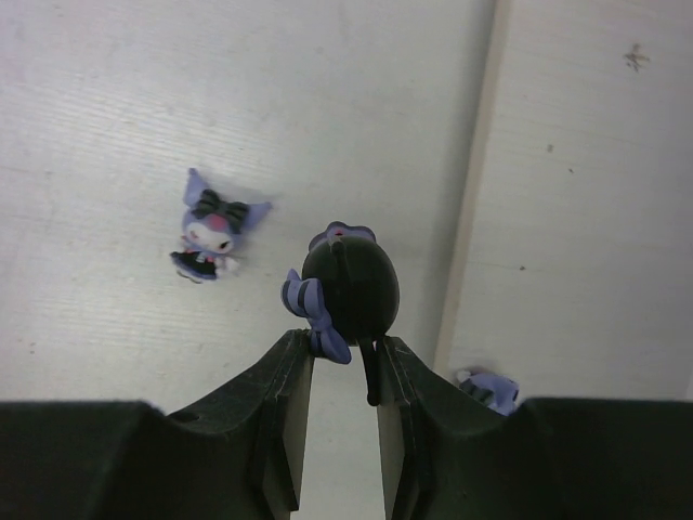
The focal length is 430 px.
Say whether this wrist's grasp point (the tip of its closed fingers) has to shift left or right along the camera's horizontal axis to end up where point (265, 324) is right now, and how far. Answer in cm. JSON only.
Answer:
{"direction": "left", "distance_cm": 5.3}

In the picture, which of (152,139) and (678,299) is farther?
(678,299)

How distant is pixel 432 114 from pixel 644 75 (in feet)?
0.434

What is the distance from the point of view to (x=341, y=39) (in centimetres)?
28.2

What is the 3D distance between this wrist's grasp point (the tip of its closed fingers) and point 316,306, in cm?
2.2

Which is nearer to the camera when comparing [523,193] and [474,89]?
[523,193]

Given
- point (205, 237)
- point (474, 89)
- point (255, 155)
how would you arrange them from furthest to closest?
1. point (474, 89)
2. point (255, 155)
3. point (205, 237)

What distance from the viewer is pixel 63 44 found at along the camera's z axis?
249 mm

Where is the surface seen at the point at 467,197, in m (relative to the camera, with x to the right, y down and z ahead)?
(0.075, -0.037, 0.259)

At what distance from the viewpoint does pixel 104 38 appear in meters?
0.253

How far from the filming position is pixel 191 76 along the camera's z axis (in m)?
0.267

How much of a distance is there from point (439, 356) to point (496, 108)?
154 mm

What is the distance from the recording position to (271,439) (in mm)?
71

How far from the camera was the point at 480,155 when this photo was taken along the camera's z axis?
0.253 m

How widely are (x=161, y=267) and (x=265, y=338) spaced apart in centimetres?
8.6

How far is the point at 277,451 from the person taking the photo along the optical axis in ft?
0.249

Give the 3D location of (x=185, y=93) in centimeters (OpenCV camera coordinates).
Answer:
(-10.0, -10.4, 26.8)

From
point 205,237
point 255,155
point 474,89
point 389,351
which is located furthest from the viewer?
point 474,89

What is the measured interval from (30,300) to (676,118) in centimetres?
43.3

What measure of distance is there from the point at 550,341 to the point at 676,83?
184mm

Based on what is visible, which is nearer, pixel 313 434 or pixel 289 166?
pixel 289 166

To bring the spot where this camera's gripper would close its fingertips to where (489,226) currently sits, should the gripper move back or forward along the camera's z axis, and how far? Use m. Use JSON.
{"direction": "forward", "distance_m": 0.110}

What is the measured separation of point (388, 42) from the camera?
0.289 m

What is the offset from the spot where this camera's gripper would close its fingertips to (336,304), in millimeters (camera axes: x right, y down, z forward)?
(0, -4, -17)

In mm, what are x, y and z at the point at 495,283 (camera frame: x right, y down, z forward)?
(95, 15, 267)

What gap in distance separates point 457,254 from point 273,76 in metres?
0.165

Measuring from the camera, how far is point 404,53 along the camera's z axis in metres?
0.293
